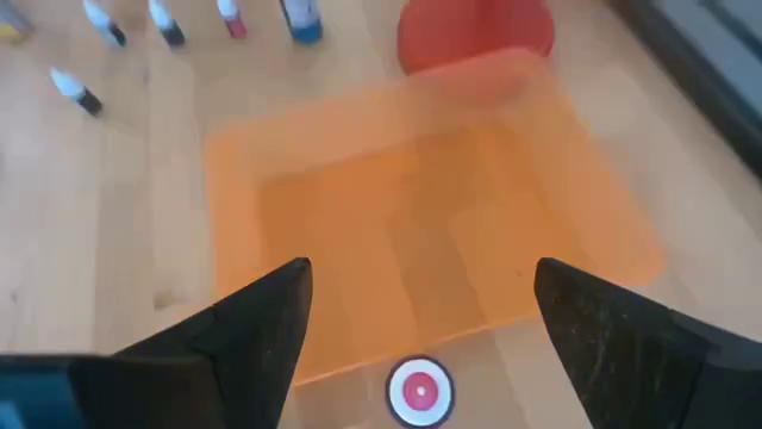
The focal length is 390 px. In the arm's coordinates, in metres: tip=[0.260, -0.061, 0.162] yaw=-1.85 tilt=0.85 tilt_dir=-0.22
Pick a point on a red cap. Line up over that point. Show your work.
Red cap: pixel (419, 391)
Spot straight below the gripper: (413, 361)
Error right in the image ≈ 0.003 m
Error up in the image ≈ -0.019 m
Image right, in the arm's axes = (cos(yaw), sin(yaw)) = (cos(-1.85), sin(-1.85)) = (-0.276, -0.961)
Image up, in the arm's axes = (-sin(yaw), cos(yaw)) = (0.961, -0.276)
Move = error right * image right + error up * image up = 0.003 * (-0.276, -0.961) + (-0.019) * (0.961, -0.276) = (-0.019, 0.002) m
New position = tip + move = (0.260, -0.061) + (-0.019, 0.002) = (0.241, -0.059) m
Distance to move = sqrt((-0.019)^2 + 0.002^2) = 0.019 m
Lined up before moving (within 0.02 m)? 0.019 < 0.02, so yes
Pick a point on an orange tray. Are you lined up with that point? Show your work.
Orange tray: pixel (416, 227)
Spot straight below the gripper: (413, 361)
Error right in the image ≈ 0.005 m
Error up in the image ≈ 0.098 m
Image right, in the arm's axes = (cos(yaw), sin(yaw)) = (cos(-1.85), sin(-1.85)) = (-0.276, -0.961)
Image up, in the arm's axes = (-sin(yaw), cos(yaw)) = (0.961, -0.276)
Move = error right * image right + error up * image up = 0.005 * (-0.276, -0.961) + 0.098 * (0.961, -0.276) = (0.093, -0.032) m
New position = tip + move = (0.260, -0.061) + (0.093, -0.032) = (0.353, -0.093) m
Distance to move = sqrt(0.093^2 + (-0.032)^2) = 0.098 m
Lined up (within 0.02 m)? 0.098 >= 0.02, so no
